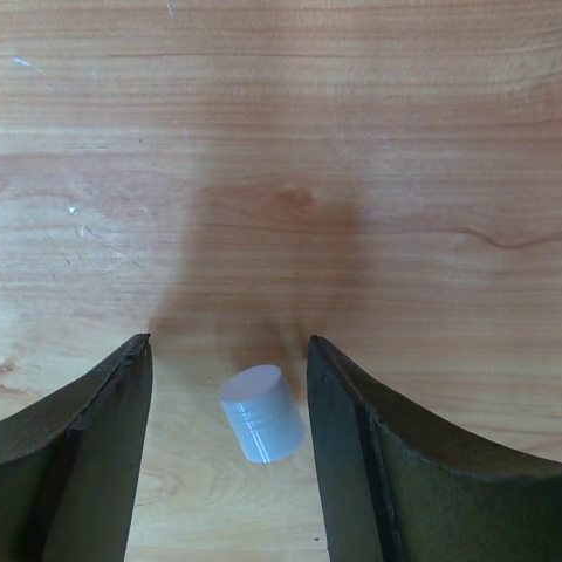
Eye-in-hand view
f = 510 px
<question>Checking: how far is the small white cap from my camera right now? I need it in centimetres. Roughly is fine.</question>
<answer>14 cm</answer>
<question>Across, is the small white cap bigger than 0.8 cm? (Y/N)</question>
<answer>Y</answer>
